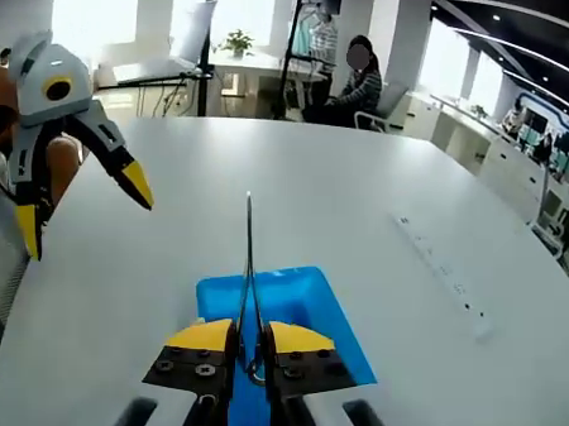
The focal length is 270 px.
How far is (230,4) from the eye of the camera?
2.873 m

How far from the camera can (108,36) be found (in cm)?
273.8

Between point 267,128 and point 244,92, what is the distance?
9.009 ft

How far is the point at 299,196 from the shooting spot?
0.457 m

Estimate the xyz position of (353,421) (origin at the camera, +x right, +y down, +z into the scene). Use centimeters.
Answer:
(2.0, 5.3, 5.1)

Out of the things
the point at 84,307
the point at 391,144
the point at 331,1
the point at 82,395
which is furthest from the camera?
the point at 331,1

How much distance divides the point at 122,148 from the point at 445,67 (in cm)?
548.2

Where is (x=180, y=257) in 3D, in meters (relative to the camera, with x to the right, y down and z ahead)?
(-0.123, 0.054, 0.299)

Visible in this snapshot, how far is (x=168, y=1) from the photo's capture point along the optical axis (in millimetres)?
2742

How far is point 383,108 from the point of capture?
2.069m

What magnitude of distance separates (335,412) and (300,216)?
0.362 meters

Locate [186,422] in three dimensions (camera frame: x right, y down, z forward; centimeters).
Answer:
(-2.0, 4.8, 4.3)

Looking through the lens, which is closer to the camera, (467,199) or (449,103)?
(467,199)

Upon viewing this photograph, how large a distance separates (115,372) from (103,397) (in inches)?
1.16

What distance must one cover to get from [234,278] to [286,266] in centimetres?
10.5

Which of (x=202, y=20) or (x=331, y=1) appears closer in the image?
(x=202, y=20)

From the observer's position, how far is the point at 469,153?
8.293 ft

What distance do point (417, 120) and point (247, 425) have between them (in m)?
3.429

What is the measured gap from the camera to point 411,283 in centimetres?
33.8

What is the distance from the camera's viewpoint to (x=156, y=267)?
0.912 ft

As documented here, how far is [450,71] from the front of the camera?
12.682 ft

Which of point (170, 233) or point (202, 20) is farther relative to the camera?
point (202, 20)

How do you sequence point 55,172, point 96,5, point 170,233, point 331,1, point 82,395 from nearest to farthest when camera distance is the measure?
point 82,395 → point 170,233 → point 55,172 → point 331,1 → point 96,5
